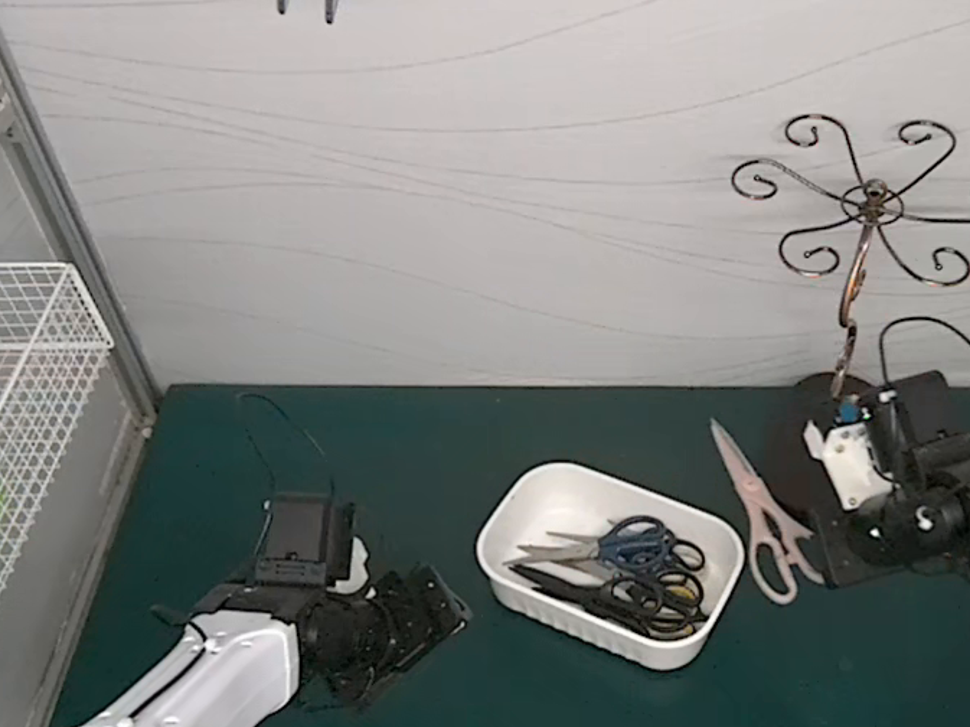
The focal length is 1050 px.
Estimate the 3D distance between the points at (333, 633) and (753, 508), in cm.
40.5
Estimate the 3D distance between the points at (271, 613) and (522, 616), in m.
0.405
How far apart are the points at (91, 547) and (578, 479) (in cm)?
55.3
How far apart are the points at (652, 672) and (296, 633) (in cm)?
42.4
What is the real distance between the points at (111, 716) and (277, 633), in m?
0.123
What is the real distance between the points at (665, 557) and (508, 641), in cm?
17.6
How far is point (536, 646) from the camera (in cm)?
101.3
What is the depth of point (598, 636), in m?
0.991
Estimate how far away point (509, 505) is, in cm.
106.0
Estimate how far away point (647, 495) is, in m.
1.074
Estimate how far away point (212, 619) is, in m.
0.648
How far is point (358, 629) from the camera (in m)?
0.789
